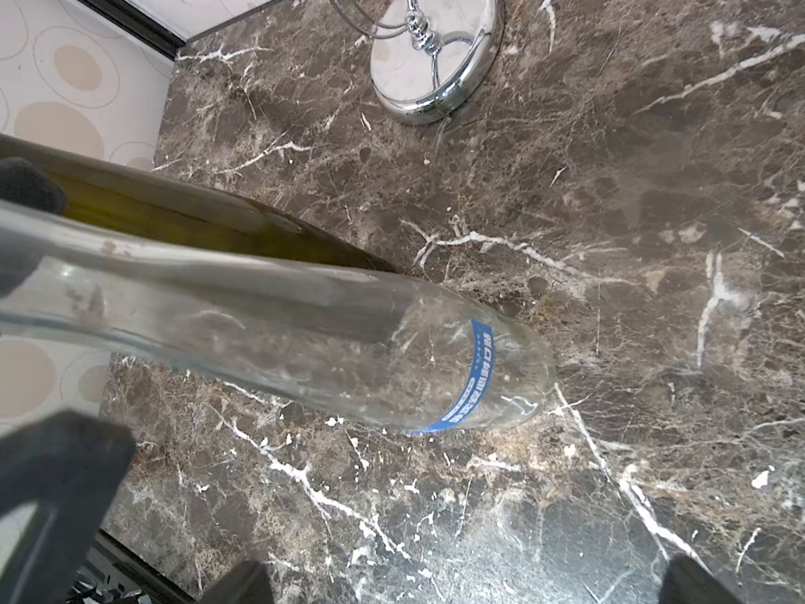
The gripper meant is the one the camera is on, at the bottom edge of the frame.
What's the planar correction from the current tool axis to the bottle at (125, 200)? The sideways and vertical offset from the gripper's axis to the bottle at (125, 200) is 180 millimetres to the left and 40 millimetres up.
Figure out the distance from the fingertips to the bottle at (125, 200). The gap between the jaw tips and the bottle at (125, 200) is about 252 millimetres.
